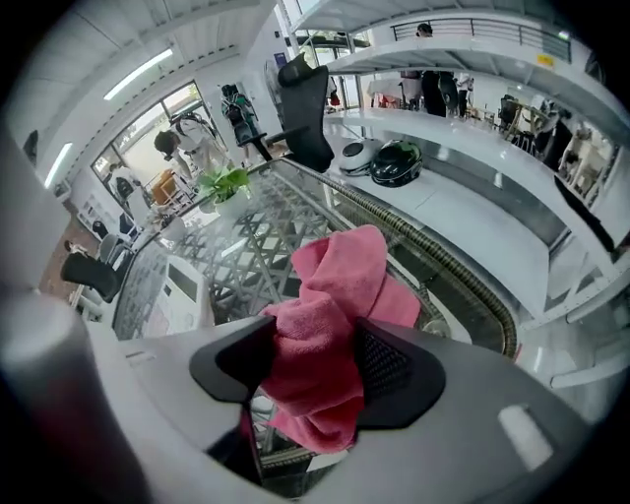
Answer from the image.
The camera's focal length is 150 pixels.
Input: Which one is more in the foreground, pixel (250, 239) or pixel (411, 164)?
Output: pixel (250, 239)
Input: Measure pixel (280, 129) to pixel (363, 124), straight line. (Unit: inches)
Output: about 141.6 inches
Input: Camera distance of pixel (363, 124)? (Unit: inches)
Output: about 28.5 inches
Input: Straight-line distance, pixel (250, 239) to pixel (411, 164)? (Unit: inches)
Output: about 45.9 inches
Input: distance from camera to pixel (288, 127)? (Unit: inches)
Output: about 37.6 inches
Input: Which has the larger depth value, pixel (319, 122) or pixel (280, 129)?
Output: pixel (280, 129)
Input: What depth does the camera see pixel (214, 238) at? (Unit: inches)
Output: about 10.0 inches
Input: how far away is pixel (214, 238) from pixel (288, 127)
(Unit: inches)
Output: about 45.0 inches
